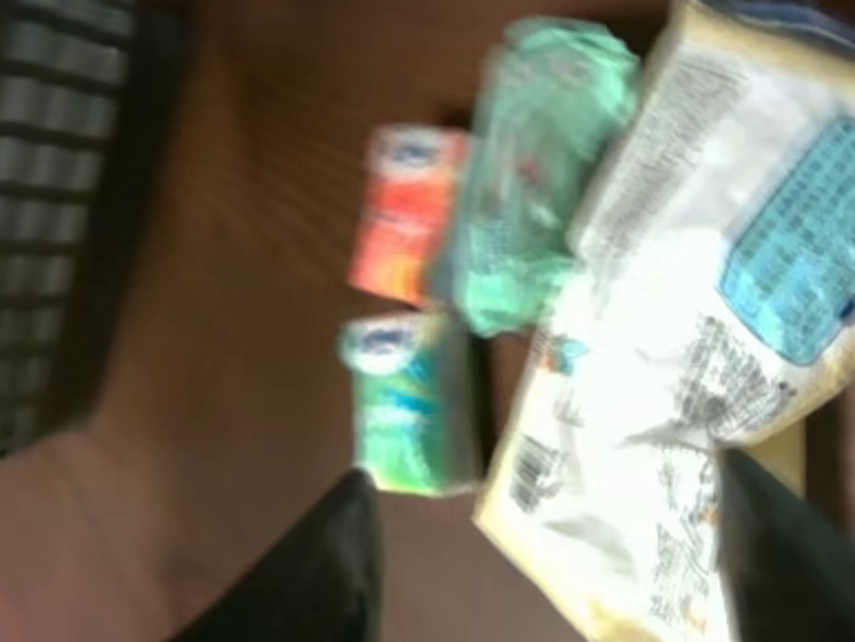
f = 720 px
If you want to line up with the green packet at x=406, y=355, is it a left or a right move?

Left

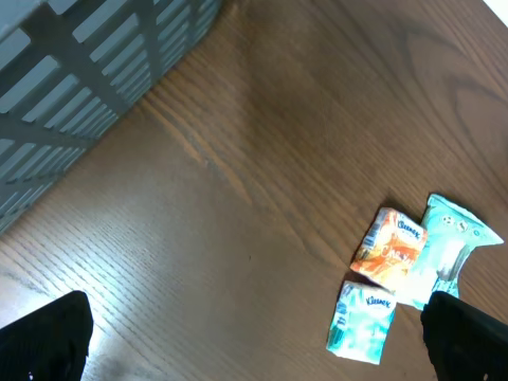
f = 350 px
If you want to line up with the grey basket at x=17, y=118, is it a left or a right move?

Left

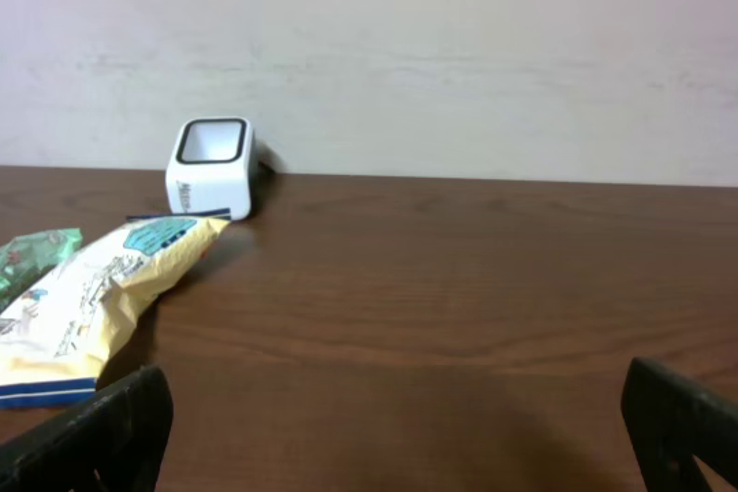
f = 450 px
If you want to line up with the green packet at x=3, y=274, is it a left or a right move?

Left

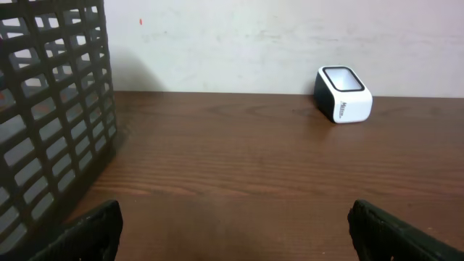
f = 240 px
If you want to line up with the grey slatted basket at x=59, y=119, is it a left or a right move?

Left

